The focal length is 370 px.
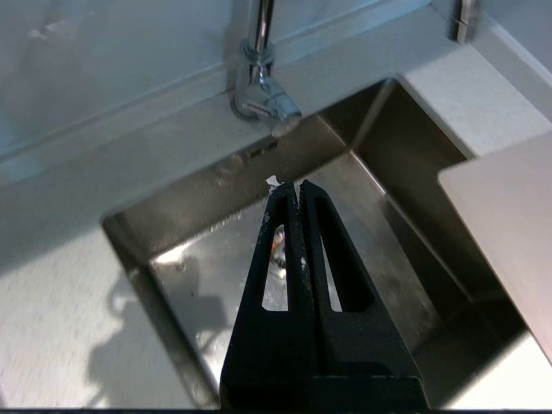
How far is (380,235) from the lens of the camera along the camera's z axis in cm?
74.2

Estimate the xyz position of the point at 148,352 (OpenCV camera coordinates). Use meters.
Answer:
(-0.144, 0.164, 0.411)

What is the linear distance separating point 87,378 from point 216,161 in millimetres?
306

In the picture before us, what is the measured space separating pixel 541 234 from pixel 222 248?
504 millimetres

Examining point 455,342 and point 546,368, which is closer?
point 546,368

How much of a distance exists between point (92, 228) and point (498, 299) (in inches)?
24.42

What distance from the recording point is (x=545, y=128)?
0.617 meters

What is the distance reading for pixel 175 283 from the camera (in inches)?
25.77

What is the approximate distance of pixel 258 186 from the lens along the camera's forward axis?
0.667 metres

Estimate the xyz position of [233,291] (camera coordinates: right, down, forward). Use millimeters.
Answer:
(-77, 151, 666)

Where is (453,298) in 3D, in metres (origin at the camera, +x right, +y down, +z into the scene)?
(0.327, 0.170, 0.692)

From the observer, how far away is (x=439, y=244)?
2.338 ft

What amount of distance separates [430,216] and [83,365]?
0.607m

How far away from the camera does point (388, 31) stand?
666mm

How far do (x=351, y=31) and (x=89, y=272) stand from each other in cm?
54.7

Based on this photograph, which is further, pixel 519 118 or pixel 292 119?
pixel 519 118

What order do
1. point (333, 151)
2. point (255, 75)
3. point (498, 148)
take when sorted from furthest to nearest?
point (333, 151) > point (498, 148) > point (255, 75)

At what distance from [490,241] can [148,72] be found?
1.646 feet

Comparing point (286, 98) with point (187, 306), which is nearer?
point (286, 98)

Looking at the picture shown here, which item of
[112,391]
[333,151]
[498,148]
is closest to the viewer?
[112,391]

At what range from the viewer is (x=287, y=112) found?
0.473m

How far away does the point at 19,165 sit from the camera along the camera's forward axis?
447 millimetres

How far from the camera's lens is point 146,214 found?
1.706 feet
